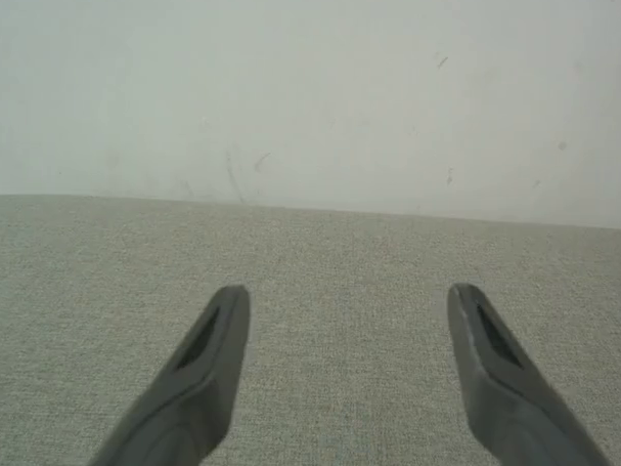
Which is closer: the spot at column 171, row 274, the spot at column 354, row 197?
the spot at column 171, row 274
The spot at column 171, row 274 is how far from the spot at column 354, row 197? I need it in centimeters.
31.0 centimeters
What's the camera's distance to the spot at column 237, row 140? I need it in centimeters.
61.4 centimeters
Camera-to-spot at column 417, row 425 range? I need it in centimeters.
24.5 centimeters
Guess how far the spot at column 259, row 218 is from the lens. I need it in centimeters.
45.6 centimeters
